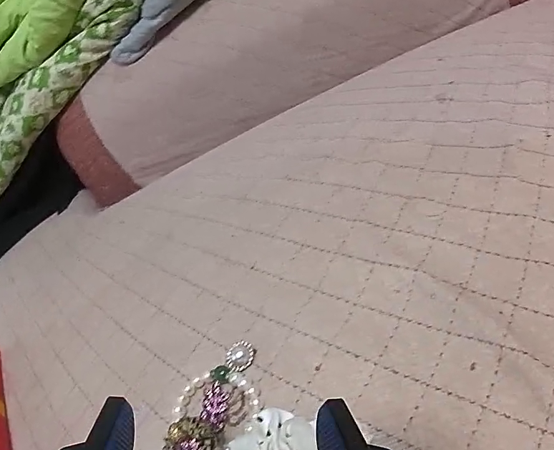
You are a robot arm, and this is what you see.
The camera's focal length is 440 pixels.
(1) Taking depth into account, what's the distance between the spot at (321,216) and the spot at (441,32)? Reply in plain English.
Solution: My estimate is 36.6 centimetres.
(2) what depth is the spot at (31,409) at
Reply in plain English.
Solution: Approximately 34.5 centimetres.
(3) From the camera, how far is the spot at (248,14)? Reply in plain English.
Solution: Estimated at 54.0 centimetres.
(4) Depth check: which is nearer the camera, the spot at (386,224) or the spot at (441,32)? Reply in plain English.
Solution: The spot at (386,224) is closest.
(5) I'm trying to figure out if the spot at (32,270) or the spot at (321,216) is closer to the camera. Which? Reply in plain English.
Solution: I'd say the spot at (321,216).
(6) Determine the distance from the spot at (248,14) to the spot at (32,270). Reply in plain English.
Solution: Just about 47.7 centimetres.
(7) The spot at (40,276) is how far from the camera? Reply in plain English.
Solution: The camera is 55.8 centimetres from the spot at (40,276).
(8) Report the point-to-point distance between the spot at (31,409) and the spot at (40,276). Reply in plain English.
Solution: Estimated: 25.8 centimetres.
